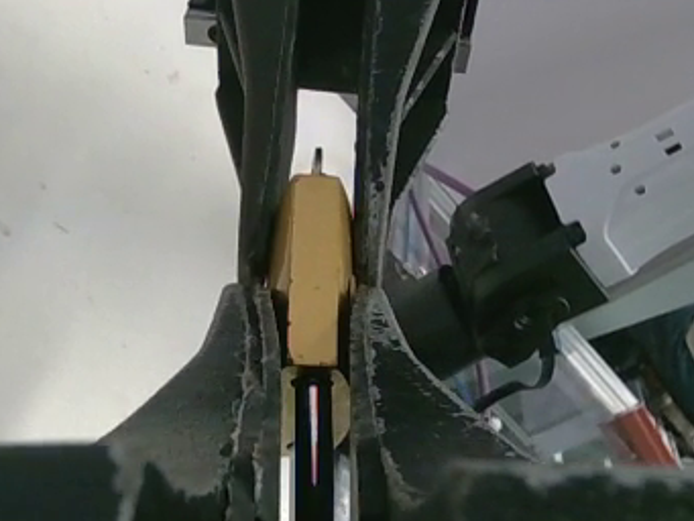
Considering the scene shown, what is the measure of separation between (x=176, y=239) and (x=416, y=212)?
0.320 metres

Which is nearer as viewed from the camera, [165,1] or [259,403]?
[259,403]

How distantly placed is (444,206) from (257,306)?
2.075ft

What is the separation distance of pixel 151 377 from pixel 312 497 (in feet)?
0.755

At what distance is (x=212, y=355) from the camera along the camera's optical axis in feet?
0.352

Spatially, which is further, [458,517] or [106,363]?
[106,363]

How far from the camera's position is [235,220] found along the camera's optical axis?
1.491ft

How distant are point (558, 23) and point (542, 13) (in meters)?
0.017

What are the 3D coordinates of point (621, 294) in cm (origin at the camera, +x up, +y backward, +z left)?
(-3.5, -85.6, -29.0)

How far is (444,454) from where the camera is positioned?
2.98 inches

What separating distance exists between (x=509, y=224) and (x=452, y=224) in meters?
0.041

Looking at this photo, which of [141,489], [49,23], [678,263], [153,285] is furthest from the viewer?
[678,263]

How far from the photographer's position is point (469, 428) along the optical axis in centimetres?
8.4

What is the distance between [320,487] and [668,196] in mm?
337

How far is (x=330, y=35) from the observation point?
0.626 ft

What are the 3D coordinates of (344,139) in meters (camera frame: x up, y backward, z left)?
(0.100, -0.655, 0.002)

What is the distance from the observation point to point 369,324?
0.400 ft

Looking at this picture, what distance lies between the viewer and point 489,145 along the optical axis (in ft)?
2.521

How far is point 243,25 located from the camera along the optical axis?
0.160 metres

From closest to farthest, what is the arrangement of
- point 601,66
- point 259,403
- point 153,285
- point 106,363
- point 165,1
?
1. point 259,403
2. point 106,363
3. point 153,285
4. point 165,1
5. point 601,66

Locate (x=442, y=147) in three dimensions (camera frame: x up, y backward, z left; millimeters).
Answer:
(110, -774, -92)

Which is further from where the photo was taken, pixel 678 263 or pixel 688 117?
pixel 678 263

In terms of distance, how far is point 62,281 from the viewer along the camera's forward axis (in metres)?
0.324
